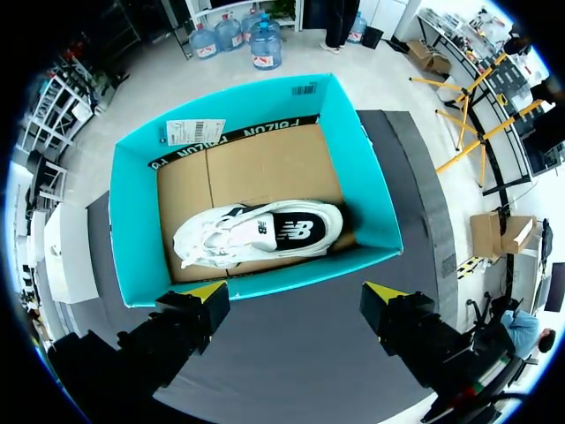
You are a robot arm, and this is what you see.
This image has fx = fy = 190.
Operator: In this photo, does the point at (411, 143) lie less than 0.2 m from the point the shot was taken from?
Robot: no
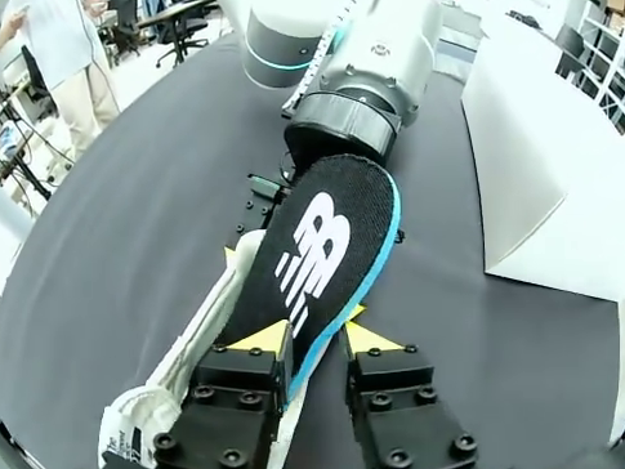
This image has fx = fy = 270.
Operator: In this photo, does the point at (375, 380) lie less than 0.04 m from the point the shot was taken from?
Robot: no
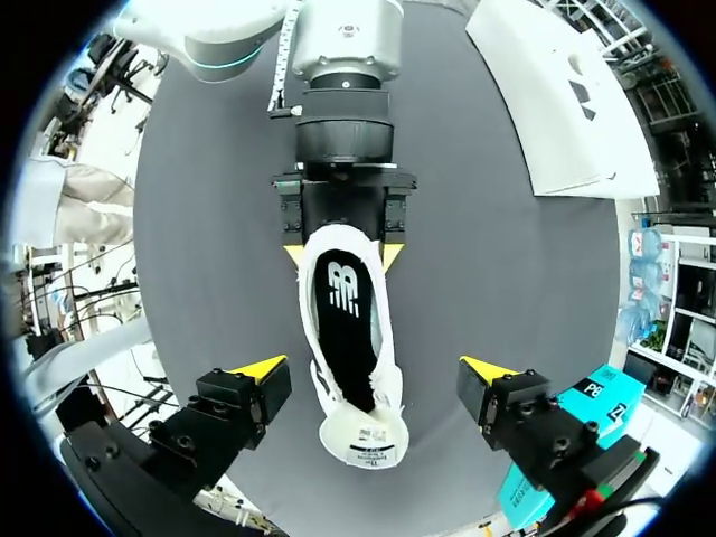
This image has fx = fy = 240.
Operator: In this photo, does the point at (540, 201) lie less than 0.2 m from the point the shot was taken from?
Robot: no
